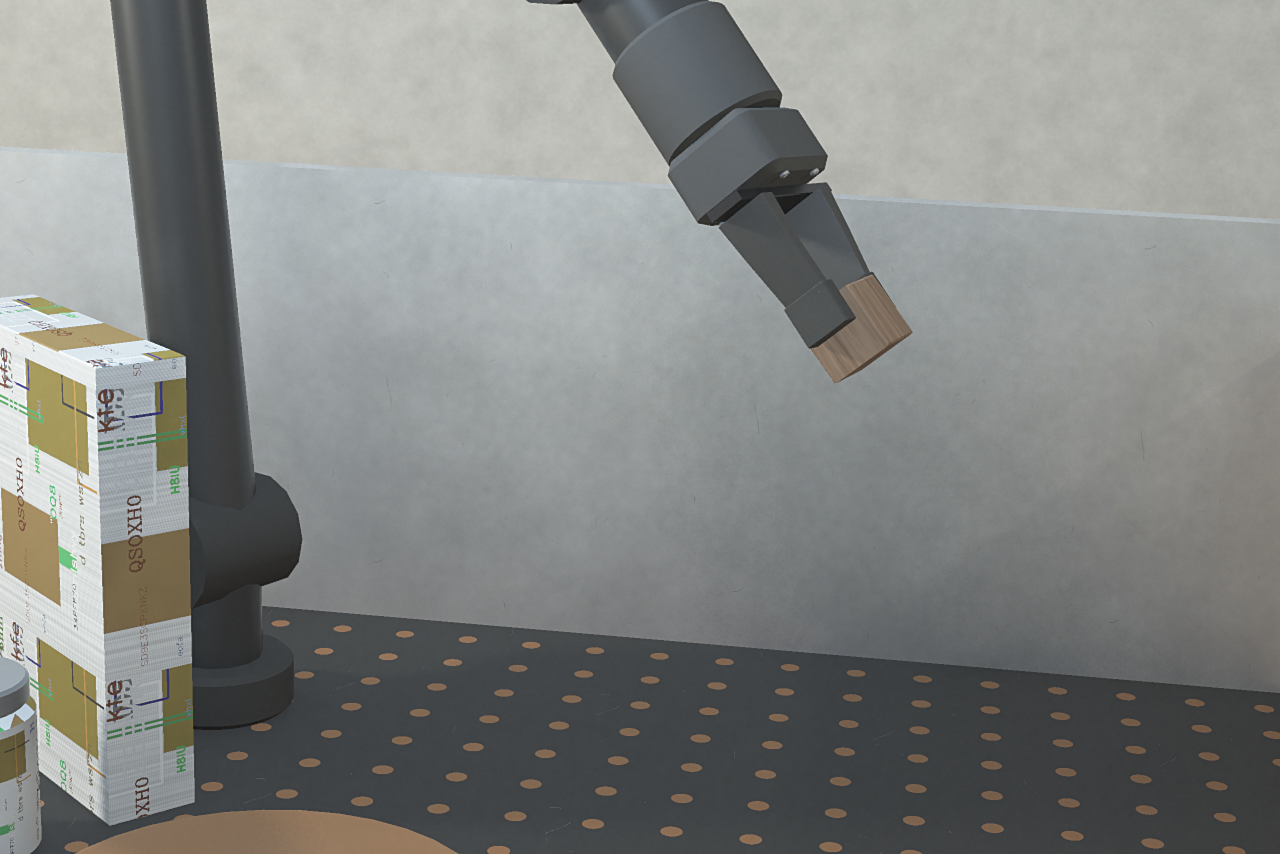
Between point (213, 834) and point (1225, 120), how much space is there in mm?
2499

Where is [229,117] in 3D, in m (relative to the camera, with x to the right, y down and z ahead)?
(-0.628, -0.474, 3.287)

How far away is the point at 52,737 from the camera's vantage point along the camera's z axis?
4.187ft

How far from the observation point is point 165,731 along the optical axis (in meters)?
1.240

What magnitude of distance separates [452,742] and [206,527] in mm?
206

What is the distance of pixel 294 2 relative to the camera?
10.638ft

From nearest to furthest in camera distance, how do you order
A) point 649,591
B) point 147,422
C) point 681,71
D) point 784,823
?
point 681,71 < point 147,422 < point 784,823 < point 649,591

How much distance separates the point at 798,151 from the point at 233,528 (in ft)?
1.606

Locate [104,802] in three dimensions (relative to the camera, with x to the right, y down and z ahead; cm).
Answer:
(-30.7, 21.5, 123.1)

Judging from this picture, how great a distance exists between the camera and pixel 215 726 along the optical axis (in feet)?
4.476

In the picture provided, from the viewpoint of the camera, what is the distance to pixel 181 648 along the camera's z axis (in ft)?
4.050

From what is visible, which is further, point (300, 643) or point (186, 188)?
point (300, 643)

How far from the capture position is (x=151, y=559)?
1209 mm

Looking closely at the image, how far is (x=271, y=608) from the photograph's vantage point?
1.589m

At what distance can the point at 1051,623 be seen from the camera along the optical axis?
4.944ft

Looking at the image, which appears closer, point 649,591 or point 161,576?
point 161,576

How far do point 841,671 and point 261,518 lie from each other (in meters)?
0.422
